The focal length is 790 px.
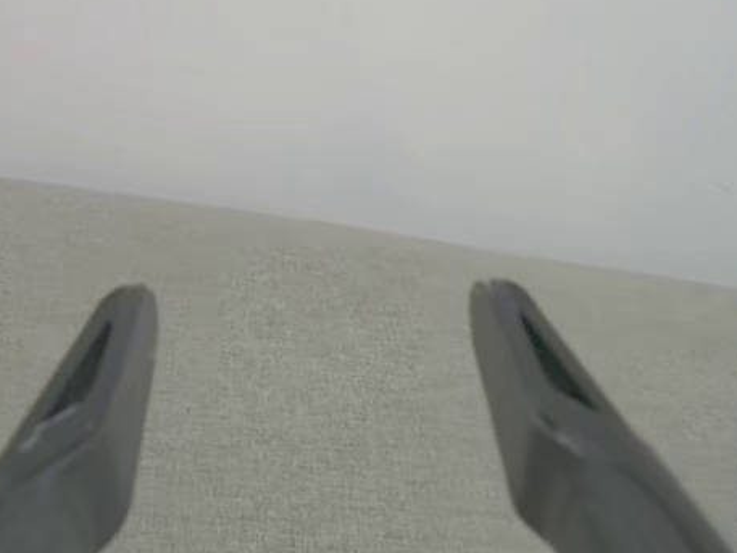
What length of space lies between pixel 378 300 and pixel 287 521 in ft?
0.433

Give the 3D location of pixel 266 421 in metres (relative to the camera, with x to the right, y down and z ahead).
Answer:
(-0.039, 0.053, 0.297)

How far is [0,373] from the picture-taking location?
293 millimetres

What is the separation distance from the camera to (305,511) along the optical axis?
27.0 centimetres

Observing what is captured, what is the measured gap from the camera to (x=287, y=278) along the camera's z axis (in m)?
0.377

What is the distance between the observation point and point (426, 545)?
270 millimetres

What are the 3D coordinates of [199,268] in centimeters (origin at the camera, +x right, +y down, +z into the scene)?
(-8.1, -0.4, 37.0)

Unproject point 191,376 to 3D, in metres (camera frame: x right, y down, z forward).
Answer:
(-0.070, 0.039, 0.310)

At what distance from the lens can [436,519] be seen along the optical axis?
279 mm

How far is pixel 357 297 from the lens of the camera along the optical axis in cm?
37.3

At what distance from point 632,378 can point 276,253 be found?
0.174 m

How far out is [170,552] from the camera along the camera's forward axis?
0.249 metres

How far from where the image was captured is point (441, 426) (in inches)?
12.36

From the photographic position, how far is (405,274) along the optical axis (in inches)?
15.53
